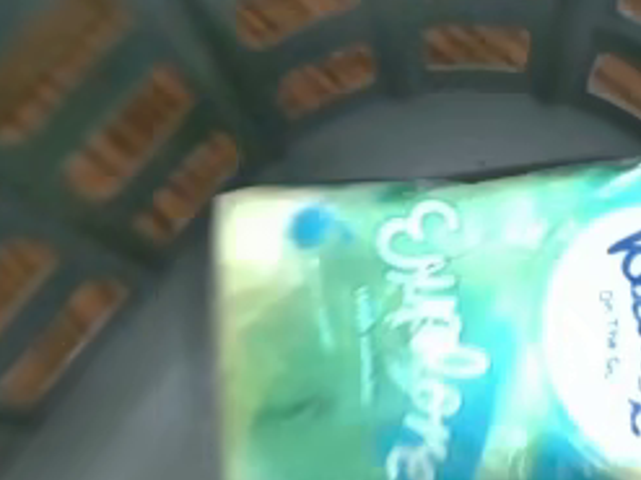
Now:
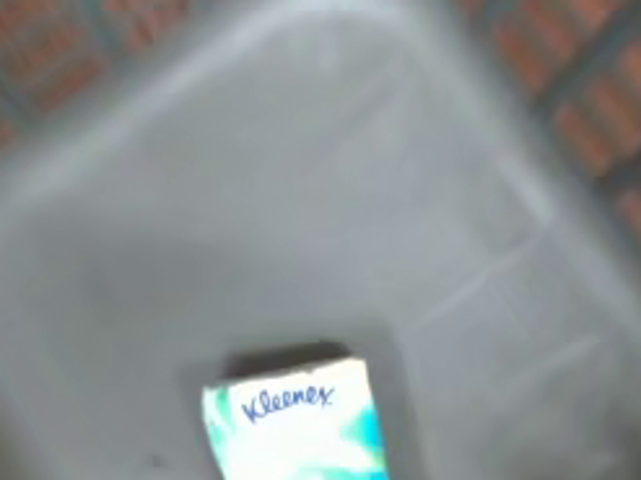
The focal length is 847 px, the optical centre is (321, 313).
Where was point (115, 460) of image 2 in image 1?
out of view
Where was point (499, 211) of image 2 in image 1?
out of view
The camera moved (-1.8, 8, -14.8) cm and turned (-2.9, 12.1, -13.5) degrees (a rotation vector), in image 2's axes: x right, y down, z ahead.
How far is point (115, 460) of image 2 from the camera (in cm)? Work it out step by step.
Same point in image 1: out of view, so can't triangulate
Depth ≈ 28.9 cm
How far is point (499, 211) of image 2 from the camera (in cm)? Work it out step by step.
Same point in image 1: out of view, so can't triangulate
Depth ≈ 30.2 cm
